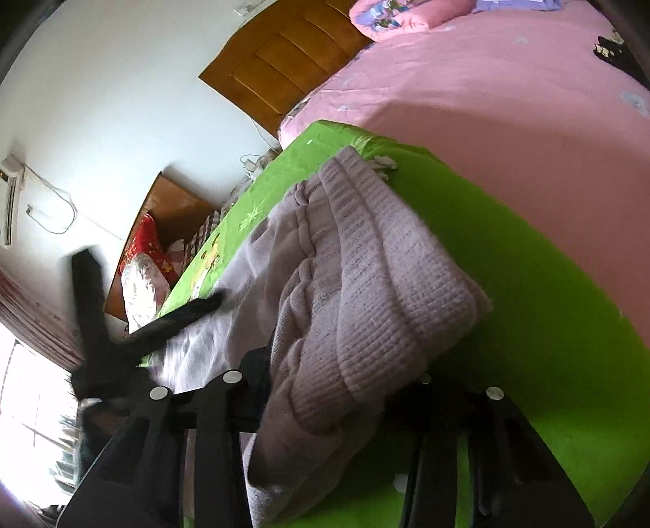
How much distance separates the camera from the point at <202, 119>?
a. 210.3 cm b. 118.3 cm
b
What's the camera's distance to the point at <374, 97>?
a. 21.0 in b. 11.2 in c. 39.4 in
a
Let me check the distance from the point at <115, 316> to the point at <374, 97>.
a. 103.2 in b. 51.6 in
a
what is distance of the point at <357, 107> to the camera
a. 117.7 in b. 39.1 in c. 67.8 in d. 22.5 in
d
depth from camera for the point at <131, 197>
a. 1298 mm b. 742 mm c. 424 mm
a
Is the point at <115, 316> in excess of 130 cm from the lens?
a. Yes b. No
a
